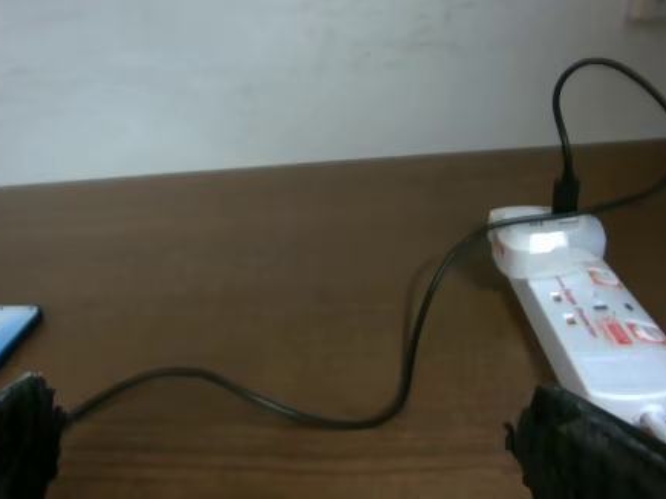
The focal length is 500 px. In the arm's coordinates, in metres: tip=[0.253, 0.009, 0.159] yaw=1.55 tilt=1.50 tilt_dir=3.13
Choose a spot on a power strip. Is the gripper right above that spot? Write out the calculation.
Power strip: pixel (619, 362)
Spot straight below the gripper: below the image
Gap right in the image ~ 0.167 m
Gap up in the image ~ 0.139 m
Image right, in the arm's axes = (cos(yaw), sin(yaw)) = (cos(1.55), sin(1.55)) = (0.021, 1.000)
Image up, in the arm's axes = (-sin(yaw), cos(yaw)) = (-1.000, 0.021)
Move = gap right * image right + gap up * image up = 0.167 * (0.021, 1.000) + 0.139 * (-1.000, 0.021) = (-0.135, 0.170) m
New position = tip + move = (0.253, 0.009) + (-0.135, 0.170) = (0.118, 0.179) m
Length of the move = sqrt((-0.135)**2 + 0.170**2) = 0.217 m
Lined up (within 0.02 m)? 0.217 >= 0.02, so no
